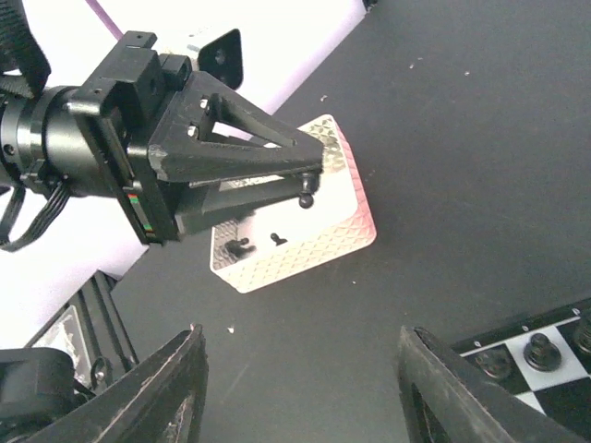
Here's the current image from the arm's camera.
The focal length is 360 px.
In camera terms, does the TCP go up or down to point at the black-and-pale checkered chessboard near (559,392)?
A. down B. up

A. down

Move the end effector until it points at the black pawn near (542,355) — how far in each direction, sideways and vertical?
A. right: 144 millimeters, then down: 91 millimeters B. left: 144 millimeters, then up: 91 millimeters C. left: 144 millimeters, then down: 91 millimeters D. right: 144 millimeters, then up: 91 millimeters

A. right: 144 millimeters, then down: 91 millimeters

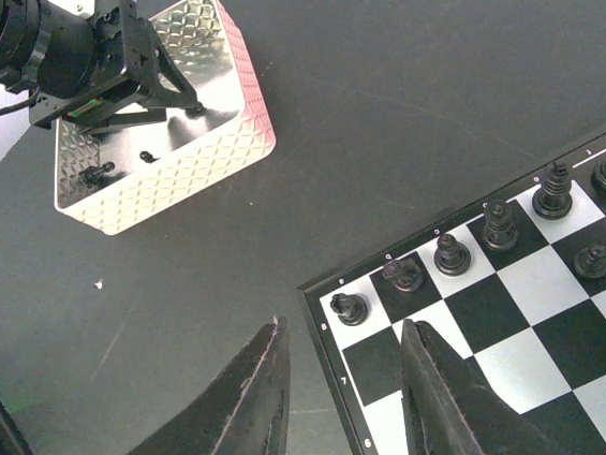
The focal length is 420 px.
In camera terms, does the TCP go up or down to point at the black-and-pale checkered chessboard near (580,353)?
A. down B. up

A. down

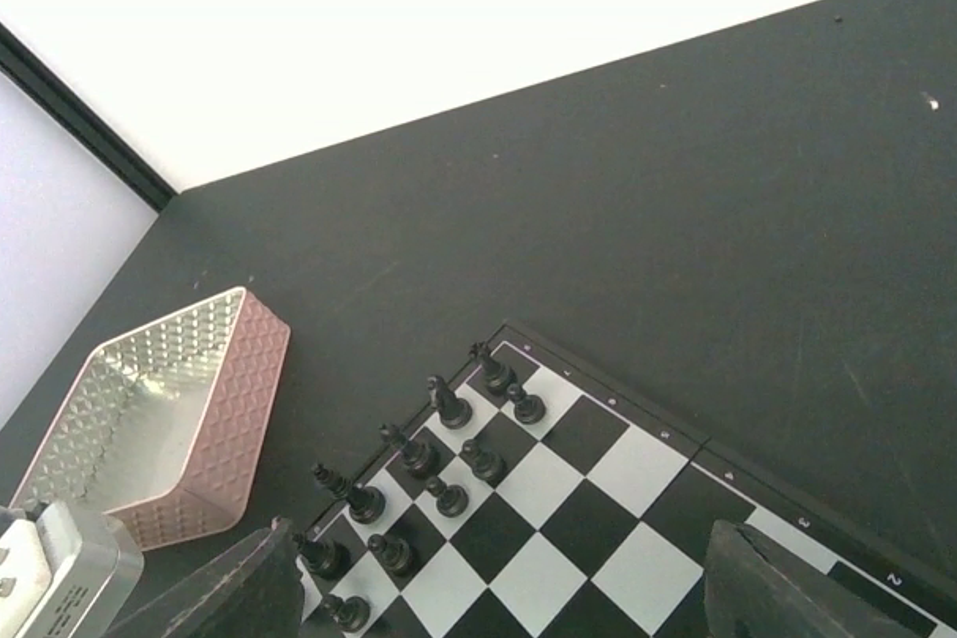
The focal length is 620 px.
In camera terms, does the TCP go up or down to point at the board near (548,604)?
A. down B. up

A. down

